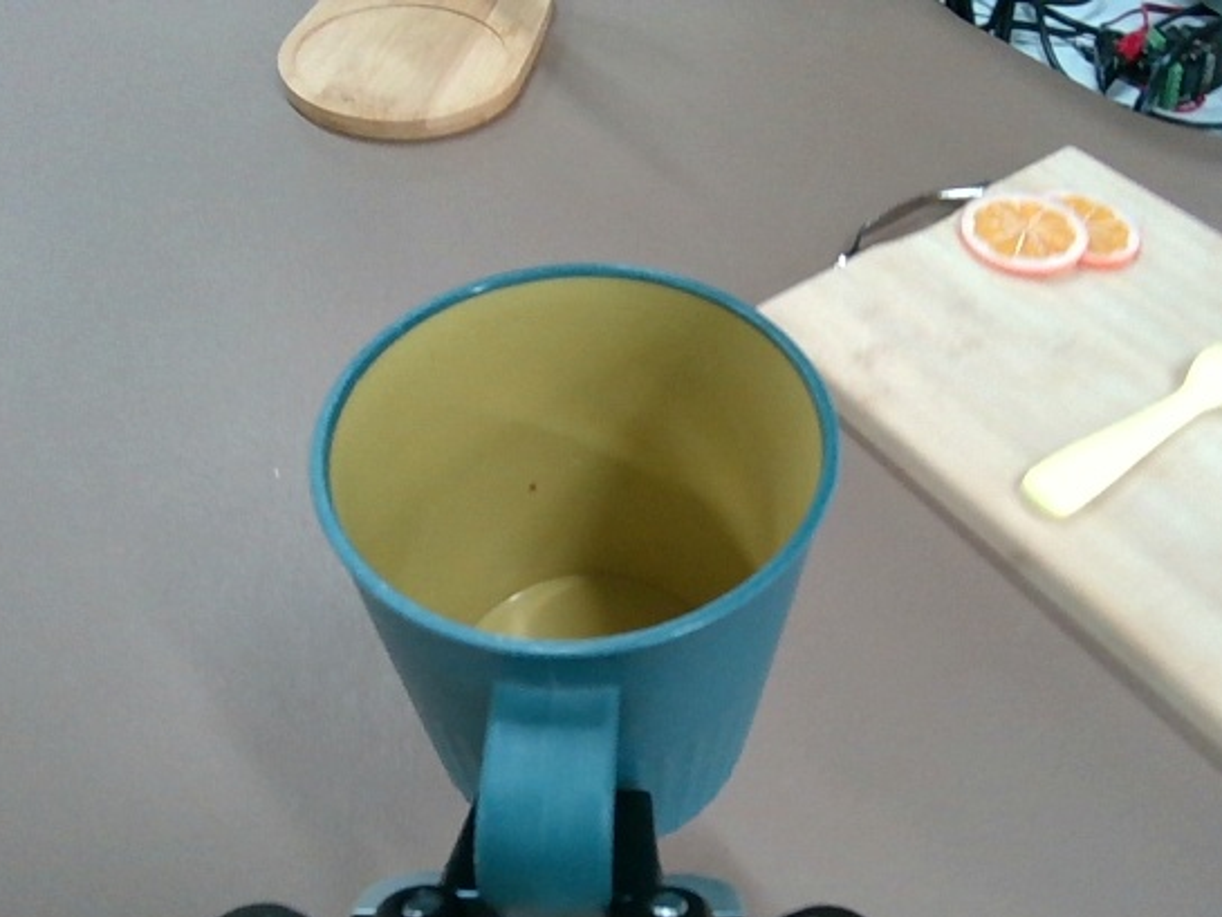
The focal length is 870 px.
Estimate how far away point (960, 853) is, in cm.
27.4
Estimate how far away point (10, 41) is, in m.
0.497
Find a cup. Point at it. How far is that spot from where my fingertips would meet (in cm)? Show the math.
Where the fingertips would meet: pixel (562, 876), depth ~ 16.4 cm
Cup: pixel (572, 465), depth ~ 19.5 cm
Forward = object depth - fingertip depth = 19.5 - 16.4 = 3.1 cm
Right of the fingertips ~ 0.0 cm
Down from the fingertips ~ -8.1 cm
Straight-line distance = sqrt(forward**2 + right**2 + down**2) = sqrt(3.1**2 + 0.0**2 + (-8.1)**2) = 8.7 cm
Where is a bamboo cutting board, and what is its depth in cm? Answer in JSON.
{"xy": [965, 368], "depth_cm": 37.0}
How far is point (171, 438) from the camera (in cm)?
34.7
